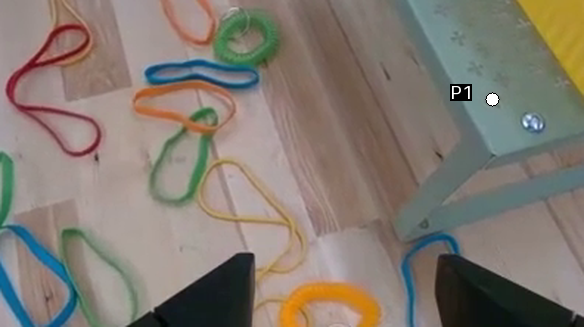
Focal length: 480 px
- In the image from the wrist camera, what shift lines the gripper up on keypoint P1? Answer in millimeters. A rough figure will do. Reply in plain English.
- 65 millimetres right and 23 millimetres up, roughly.
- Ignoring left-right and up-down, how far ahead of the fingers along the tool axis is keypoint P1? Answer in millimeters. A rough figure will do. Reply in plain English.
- Around 95 millimetres forward.
